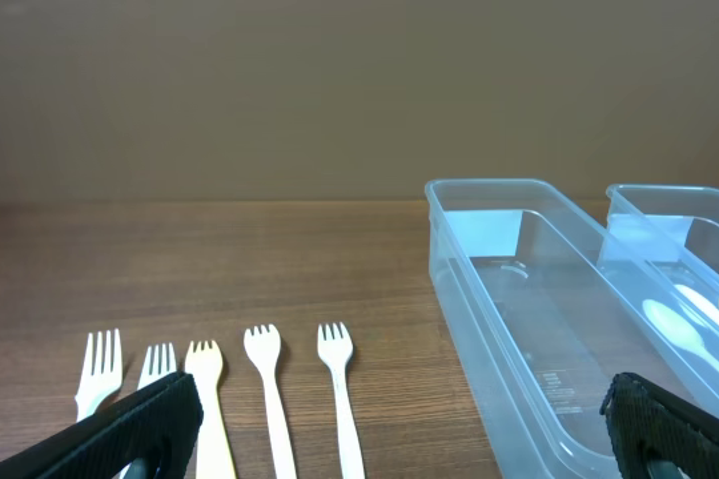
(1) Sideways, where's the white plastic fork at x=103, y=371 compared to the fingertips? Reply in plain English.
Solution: For the white plastic fork at x=103, y=371: 23.1 cm to the left.
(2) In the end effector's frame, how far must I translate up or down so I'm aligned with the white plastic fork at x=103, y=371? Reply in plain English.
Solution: In the gripper's own frame, the vertical correction needed to align with the white plastic fork at x=103, y=371 is 16.1 cm down.
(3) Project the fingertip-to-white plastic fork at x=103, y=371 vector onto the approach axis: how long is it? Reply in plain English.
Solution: Approx. 17.8 cm.
